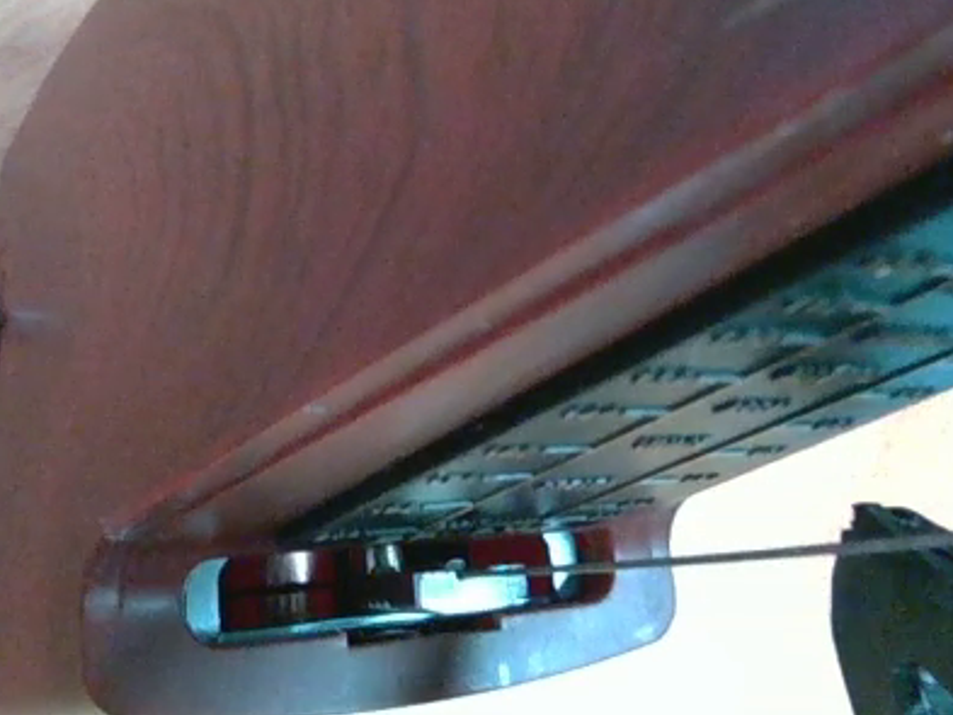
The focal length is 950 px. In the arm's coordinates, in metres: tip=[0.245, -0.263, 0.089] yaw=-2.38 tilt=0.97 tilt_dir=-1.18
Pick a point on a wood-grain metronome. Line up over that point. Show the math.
Wood-grain metronome: at (646, 86)
Spot straight below the gripper: (391, 559)
Gap right in the picture ≈ -0.016 m (measured parallel to the ground, though from here the point appears right of the landing spot)
Gap up in the picture ≈ 0.018 m
Picture right, in the arm's axes = (cos(yaw), sin(yaw)) = (cos(-2.38), sin(-2.38)) = (-0.724, -0.690)
Picture up, in the arm's axes = (-sin(yaw), cos(yaw)) = (0.690, -0.724)
Move = gap right · picture right + gap up · picture up = -0.016 · (-0.724, -0.690) + 0.018 · (0.690, -0.724) = (0.024, -0.002) m
Target = tip + move = (0.245, -0.263) + (0.024, -0.002) = (0.269, -0.265) m
Distance to move = √(0.024² + (-0.002)²) = 0.024 m
Already lined up (within 0.02 m)? 0.024 ≥ 0.02, so no
